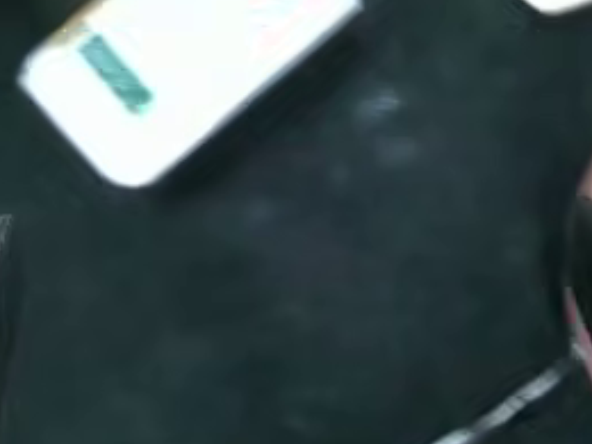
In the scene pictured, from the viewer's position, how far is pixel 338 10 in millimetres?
197

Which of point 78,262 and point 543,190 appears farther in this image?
point 543,190

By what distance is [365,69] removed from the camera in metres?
0.24

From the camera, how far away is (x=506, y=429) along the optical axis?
0.26m

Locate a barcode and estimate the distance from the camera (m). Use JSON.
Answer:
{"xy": [117, 74], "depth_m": 0.187}

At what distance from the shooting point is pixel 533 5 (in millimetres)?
249

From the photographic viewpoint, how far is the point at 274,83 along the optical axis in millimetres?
234

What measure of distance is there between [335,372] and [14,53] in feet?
0.47

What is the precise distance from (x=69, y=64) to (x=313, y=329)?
112mm

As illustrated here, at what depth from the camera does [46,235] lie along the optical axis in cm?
22.2

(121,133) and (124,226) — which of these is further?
(124,226)

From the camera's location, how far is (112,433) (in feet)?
0.75

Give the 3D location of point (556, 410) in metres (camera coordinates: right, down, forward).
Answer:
(0.090, 0.066, 0.260)

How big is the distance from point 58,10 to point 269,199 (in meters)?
0.09

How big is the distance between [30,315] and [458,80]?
0.16 meters

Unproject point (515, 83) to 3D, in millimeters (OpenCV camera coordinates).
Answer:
(71, -45, 250)

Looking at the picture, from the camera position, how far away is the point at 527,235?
0.833 feet

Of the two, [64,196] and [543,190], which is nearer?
[64,196]
